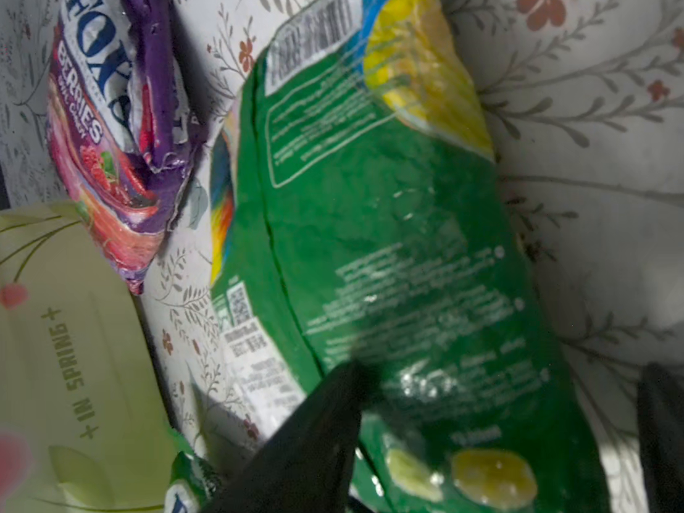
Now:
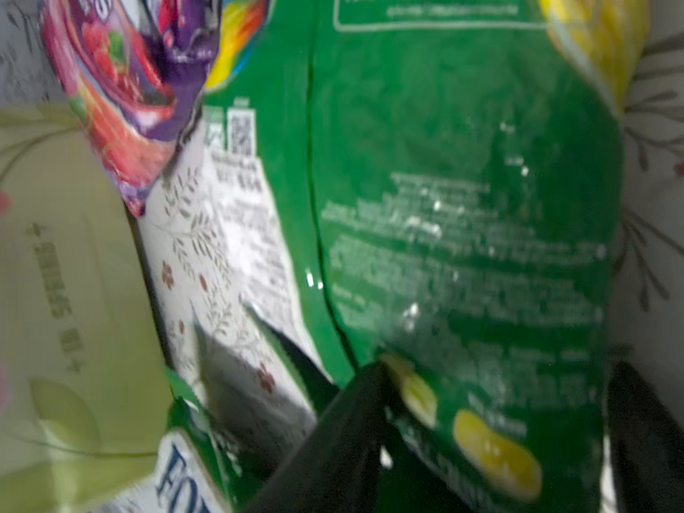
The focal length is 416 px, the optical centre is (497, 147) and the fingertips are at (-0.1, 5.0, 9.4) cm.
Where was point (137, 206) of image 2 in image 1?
[136, 286]
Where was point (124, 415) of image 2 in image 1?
[133, 473]
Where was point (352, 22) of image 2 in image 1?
[283, 178]
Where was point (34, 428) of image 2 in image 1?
[55, 490]
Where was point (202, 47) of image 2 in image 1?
[175, 159]
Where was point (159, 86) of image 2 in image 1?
[144, 192]
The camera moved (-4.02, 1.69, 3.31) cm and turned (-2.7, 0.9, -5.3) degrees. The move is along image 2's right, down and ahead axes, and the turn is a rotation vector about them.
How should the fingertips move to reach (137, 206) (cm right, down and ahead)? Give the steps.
Same point in image 1: (136, 286)
Lens distortion: small, but non-square pixels can throw off triangulation
Depth ≈ 21.1 cm
Right of the camera ≈ -18.3 cm
Down from the camera ≈ 2.8 cm
From the fingertips = (right, down, depth) − fingertips = (-18.3, 2.8, 21.1) − (-0.1, 5.0, 9.4) = (-18.2, -2.2, 11.7) cm
Between the fingers? no
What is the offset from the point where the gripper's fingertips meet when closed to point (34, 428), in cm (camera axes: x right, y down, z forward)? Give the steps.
Same point in image 1: (55, 490)
Lens distortion: small
Without the rotation = (55, 490) rotated by (2.7, -0.9, 5.3) degrees = (28, 423)
Shift in x = 28 − 34 = -6 px, too small to triangulate
Depth ≈ 20.0 cm
Right of the camera ≈ -22.3 cm
Down from the camera ≈ 12.7 cm
From the fingertips = (right, down, depth) − fingertips = (-22.3, 12.7, 20.0) − (-0.1, 5.0, 9.4) = (-22.2, 7.7, 10.6) cm
Between the fingers? no
